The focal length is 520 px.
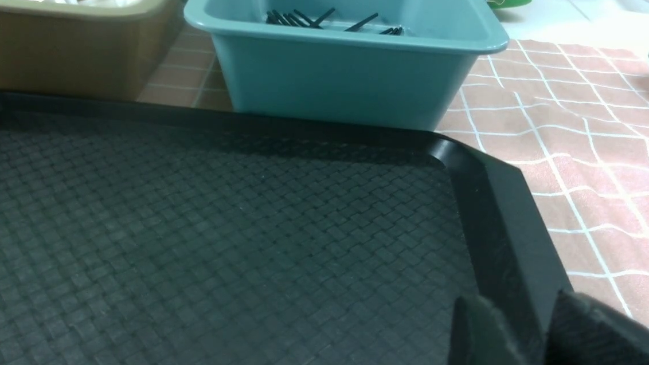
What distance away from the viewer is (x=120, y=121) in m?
0.42

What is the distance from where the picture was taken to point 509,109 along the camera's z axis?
501 mm

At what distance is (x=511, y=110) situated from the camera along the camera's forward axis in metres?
0.50

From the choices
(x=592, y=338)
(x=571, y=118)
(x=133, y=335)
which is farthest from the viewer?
(x=571, y=118)

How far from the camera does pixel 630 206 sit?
0.39 m

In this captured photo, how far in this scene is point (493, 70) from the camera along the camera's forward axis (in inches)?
22.36

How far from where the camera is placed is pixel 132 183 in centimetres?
36.5

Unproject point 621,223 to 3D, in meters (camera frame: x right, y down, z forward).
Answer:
(0.216, 0.030, 0.376)

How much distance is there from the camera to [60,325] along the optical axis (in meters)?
0.27

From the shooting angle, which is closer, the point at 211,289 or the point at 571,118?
the point at 211,289

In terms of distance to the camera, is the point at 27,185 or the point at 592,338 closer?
the point at 592,338

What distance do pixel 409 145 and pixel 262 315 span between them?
20.3 centimetres

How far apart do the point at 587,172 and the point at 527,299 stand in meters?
0.20

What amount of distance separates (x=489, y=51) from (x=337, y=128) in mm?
128

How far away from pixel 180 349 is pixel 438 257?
0.17 meters

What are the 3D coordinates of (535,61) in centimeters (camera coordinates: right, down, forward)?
(24.2, -13.8, 59.8)

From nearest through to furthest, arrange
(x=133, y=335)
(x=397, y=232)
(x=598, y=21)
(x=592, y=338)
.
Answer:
1. (x=592, y=338)
2. (x=133, y=335)
3. (x=397, y=232)
4. (x=598, y=21)

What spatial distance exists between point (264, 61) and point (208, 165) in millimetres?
87

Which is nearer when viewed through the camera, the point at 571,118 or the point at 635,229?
the point at 635,229

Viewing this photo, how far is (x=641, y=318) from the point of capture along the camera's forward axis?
305 millimetres

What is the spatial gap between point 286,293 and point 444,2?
0.35 m

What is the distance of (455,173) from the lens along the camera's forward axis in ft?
1.31

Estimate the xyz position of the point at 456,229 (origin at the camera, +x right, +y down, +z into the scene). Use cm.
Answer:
(9.1, 3.2, 35.6)
